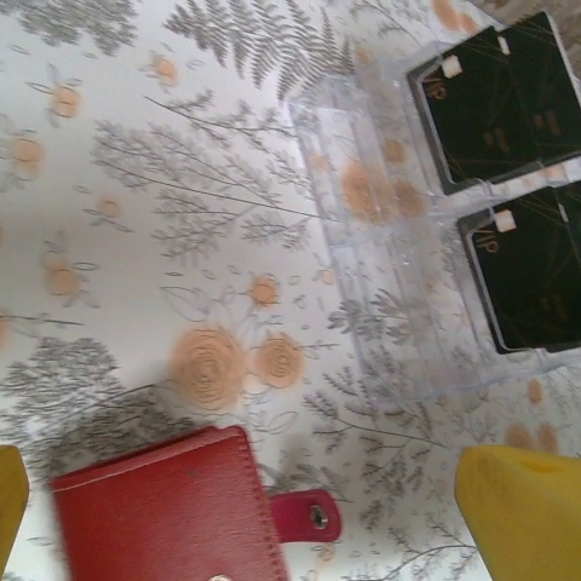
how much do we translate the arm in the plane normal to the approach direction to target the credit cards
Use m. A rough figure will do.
right: 0.14; up: 0.05
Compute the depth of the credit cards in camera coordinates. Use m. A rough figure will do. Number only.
0.27
